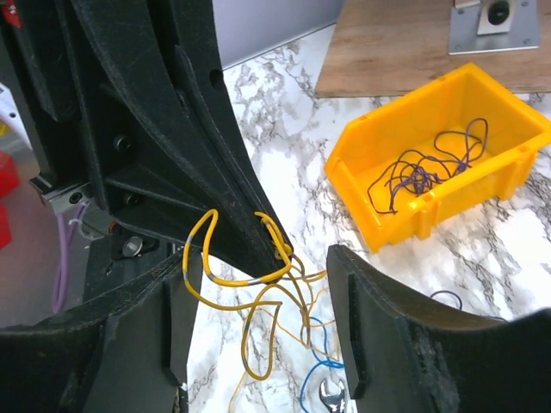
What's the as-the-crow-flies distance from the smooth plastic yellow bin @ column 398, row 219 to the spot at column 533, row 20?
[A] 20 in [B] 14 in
[B] 14 in

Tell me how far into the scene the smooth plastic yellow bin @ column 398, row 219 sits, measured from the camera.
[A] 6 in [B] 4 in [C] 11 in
[C] 11 in

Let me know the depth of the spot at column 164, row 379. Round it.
4 in.

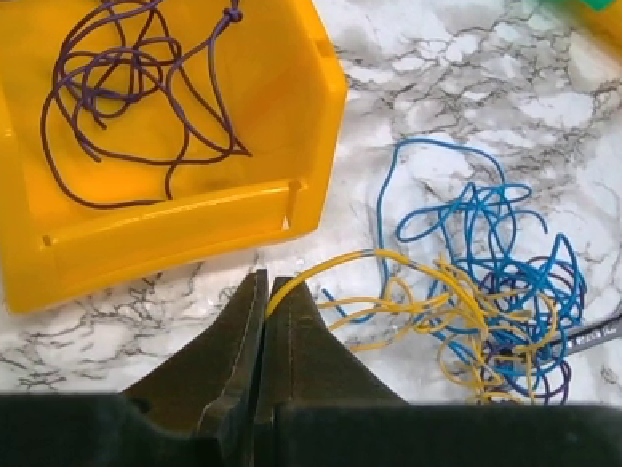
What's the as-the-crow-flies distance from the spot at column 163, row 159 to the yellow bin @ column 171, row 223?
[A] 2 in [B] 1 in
[A] 2 in

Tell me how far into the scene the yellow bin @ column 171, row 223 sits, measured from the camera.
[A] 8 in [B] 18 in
[A] 8 in

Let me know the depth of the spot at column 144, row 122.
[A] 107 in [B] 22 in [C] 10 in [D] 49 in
[C] 10 in

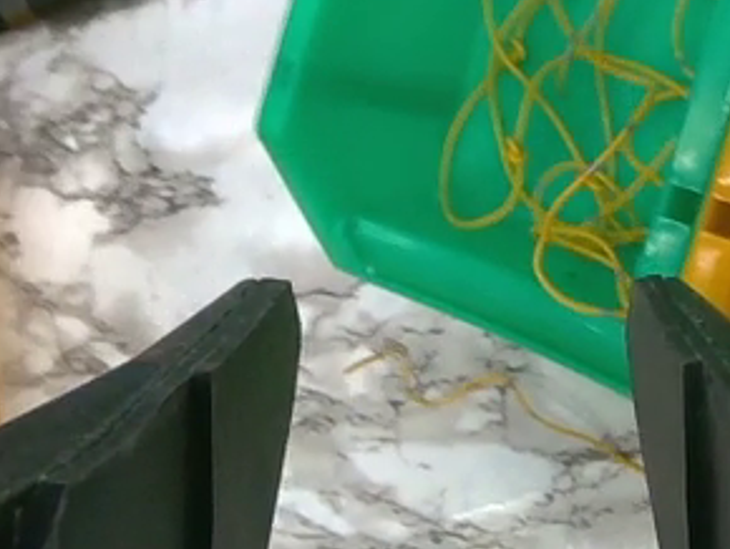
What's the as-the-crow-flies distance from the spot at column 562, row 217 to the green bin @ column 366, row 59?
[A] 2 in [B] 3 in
[B] 3 in

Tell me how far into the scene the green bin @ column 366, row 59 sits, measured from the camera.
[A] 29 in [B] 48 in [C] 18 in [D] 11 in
[D] 11 in

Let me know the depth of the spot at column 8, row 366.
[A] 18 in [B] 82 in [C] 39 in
[A] 18 in

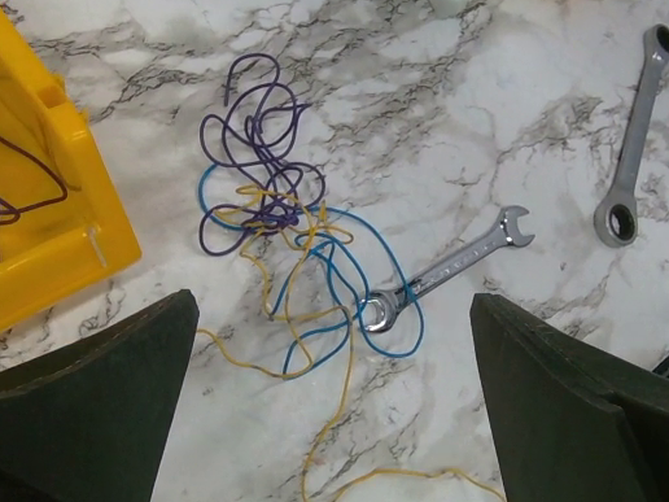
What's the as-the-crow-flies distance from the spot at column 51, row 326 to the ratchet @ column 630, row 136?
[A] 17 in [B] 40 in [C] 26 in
[A] 17 in

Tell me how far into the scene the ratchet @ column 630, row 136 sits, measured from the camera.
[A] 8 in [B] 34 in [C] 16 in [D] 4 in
[C] 16 in

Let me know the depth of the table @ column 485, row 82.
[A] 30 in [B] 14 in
[B] 14 in

